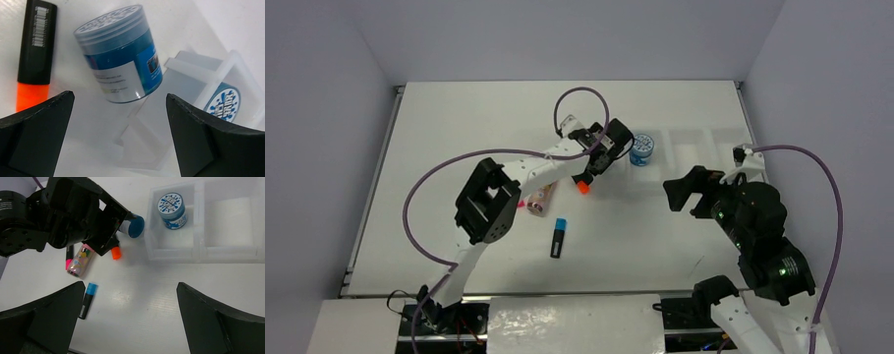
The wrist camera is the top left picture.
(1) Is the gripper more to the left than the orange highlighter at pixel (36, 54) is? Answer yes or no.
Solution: no
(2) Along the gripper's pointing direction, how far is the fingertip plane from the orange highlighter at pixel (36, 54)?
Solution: The orange highlighter at pixel (36, 54) is 27 mm ahead.
